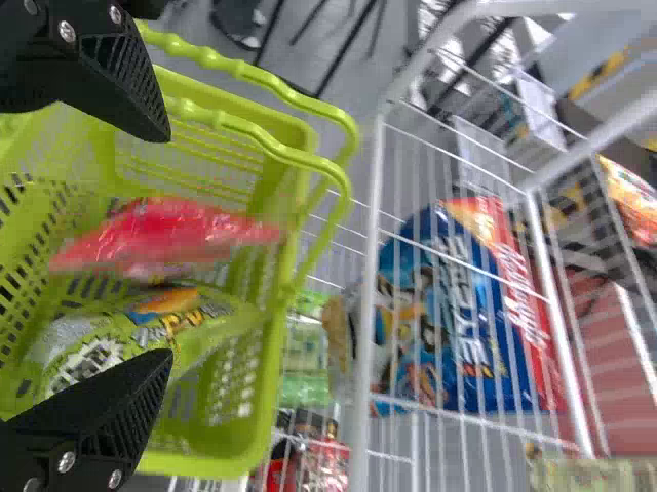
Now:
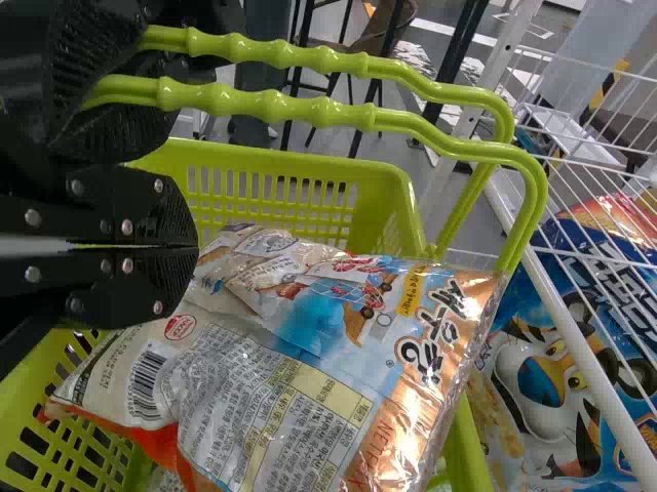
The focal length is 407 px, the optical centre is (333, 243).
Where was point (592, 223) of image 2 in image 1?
[461, 219]
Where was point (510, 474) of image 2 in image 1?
[336, 382]
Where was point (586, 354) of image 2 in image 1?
[367, 317]
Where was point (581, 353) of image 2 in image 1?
[364, 315]
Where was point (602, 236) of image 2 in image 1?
[461, 230]
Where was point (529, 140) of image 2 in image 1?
[510, 107]
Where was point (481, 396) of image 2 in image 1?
[337, 325]
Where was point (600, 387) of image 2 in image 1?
[363, 340]
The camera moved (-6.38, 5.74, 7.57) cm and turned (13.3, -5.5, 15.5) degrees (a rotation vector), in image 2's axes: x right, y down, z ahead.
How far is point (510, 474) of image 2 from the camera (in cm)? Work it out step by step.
In image 1: (336, 382)
Lens distortion: small
Without the rotation = (336, 382) rotated by (-13.3, 5.5, -15.5) degrees = (433, 487)
Parallax in x = 433 − 510 = -77 px
Pixels from centre = 433 − 333 = 100 px
Depth = (focal length × move right − pixels from centre × move ahead) / parallax = (407 × (-6.38) − 100 × 7.57) / (-77) = (-2596.66 − 757) / (-77) = -3353.66 / (-77) = 43.6 cm
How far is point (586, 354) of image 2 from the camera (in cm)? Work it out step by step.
In image 1: (367, 317)
Lens distortion: small
Without the rotation = (367, 317) rotated by (-13.3, 5.5, -15.5) degrees = (444, 403)
Parallax in x = 444 − 586 = -142 px
Pixels from centre = 444 − 333 = 111 px
Depth = (focal length × move right − pixels from centre × move ahead) / parallax = (407 × (-6.38) − 111 × 7.57) / (-142) = (-2596.66 − 840.27) / (-142) = -3436.93 / (-142) = 24.2 cm
